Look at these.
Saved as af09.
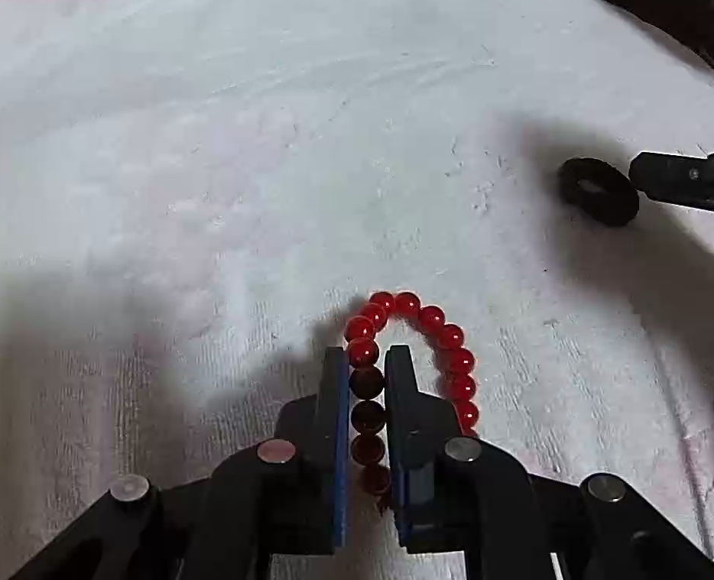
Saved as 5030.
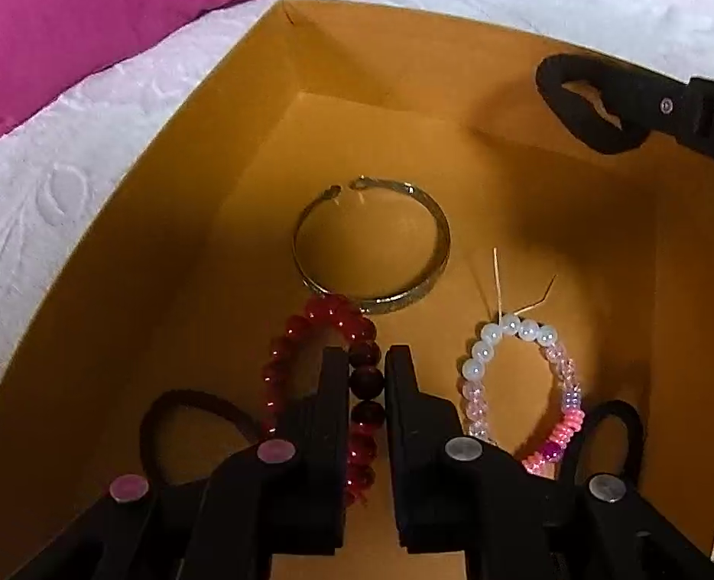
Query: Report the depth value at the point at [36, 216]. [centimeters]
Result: 21.2 cm
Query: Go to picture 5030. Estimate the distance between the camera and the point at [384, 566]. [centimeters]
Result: 13.2 cm
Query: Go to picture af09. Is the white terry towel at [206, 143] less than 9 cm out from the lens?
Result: No
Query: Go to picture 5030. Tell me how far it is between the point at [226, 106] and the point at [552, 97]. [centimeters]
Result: 12.6 cm
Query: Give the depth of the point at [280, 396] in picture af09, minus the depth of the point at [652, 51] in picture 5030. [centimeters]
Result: -13.8 cm
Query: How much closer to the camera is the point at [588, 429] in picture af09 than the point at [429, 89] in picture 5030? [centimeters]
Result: 6.0 cm
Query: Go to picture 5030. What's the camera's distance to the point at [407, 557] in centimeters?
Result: 13.2 cm
